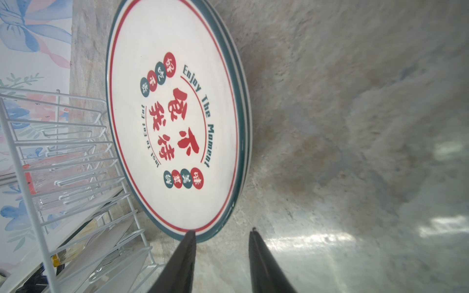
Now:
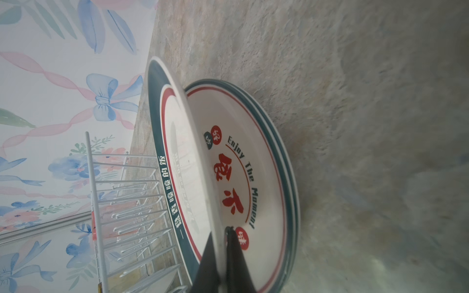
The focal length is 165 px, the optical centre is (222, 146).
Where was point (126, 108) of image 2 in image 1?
[53, 36]
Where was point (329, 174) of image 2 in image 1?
[284, 102]
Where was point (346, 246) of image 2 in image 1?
[290, 172]
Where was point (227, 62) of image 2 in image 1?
out of view
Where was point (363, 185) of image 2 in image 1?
[314, 111]
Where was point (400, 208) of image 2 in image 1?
[341, 129]
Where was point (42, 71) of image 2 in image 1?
out of view
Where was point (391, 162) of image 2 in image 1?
[342, 83]
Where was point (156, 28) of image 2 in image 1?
out of view
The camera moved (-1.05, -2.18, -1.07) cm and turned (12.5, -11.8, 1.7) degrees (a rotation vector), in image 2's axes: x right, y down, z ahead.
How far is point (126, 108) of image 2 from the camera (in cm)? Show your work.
Match in image 1: (53, 36)
Lens distortion: small, but non-square pixels can throw off triangulation
Depth: about 47.1 cm
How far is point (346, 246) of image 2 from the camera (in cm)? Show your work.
Match in image 1: (290, 172)
Lens distortion: small, but non-square pixels can throw off triangulation
Depth: about 9.9 cm
